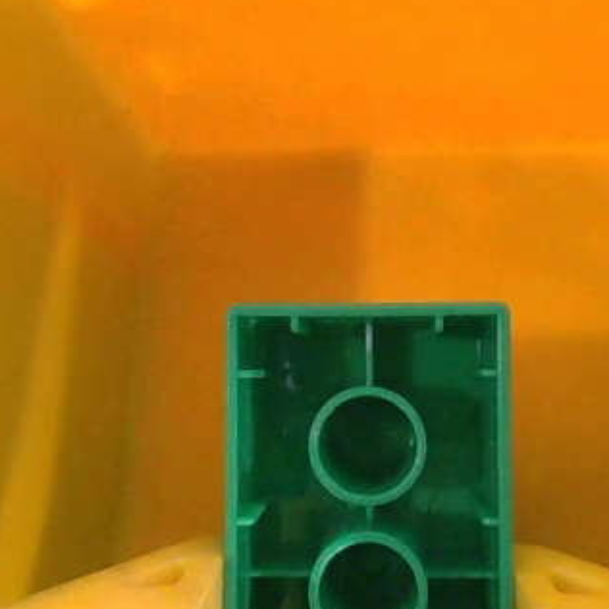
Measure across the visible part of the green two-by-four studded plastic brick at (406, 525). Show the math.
Actual size ~ 3.0 cm
Opposite edges: (228, 525), (509, 525)
Apparent size = 509 - 228 = 281 px
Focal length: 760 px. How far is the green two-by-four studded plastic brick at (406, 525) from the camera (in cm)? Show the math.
Distance = focal length * actual size / apparent size = 760 * 3.0 / 281 = 8.1 cm
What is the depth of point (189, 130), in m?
0.144
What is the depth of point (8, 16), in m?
0.100
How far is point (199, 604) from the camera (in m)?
0.073
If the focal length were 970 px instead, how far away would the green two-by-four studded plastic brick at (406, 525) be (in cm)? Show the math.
Distance = focal length * actual size / apparent size = 970 * 3.0 / 281 = 10.4 cm
